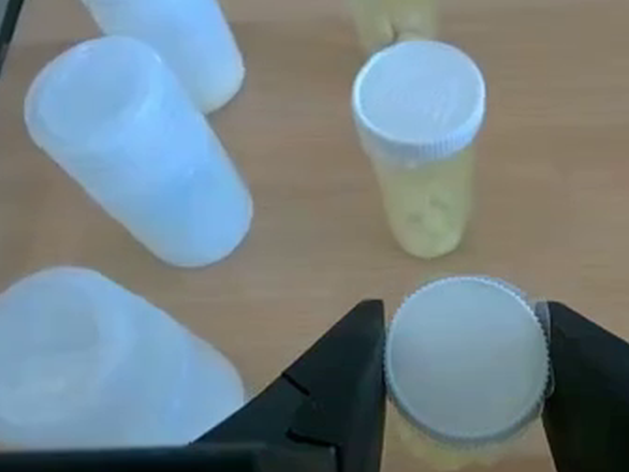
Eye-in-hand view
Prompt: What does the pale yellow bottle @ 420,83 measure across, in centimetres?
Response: 2.2 centimetres

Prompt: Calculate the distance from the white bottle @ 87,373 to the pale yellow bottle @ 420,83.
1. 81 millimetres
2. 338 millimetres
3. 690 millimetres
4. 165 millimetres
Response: 1.

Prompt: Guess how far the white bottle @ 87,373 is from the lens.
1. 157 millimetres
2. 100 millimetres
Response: 2.

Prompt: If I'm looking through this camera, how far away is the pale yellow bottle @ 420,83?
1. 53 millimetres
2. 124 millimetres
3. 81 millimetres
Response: 2.

